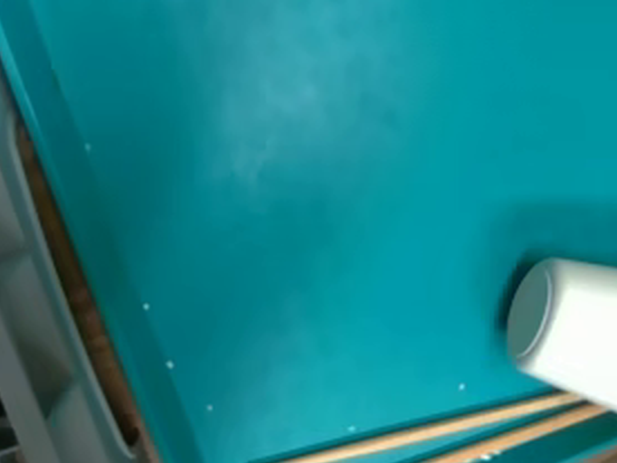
viewer distance to point (566, 312) (centimetres): 31.7
point (559, 92) distance from viewpoint (centimetres): 36.0
point (175, 88) camera distance (centimetres): 33.7
depth to point (470, 352) (centimetres): 37.4
d(point (589, 106), point (470, 352)) (centimetres): 14.2
point (589, 106) z distance from camera (centimetres): 36.3
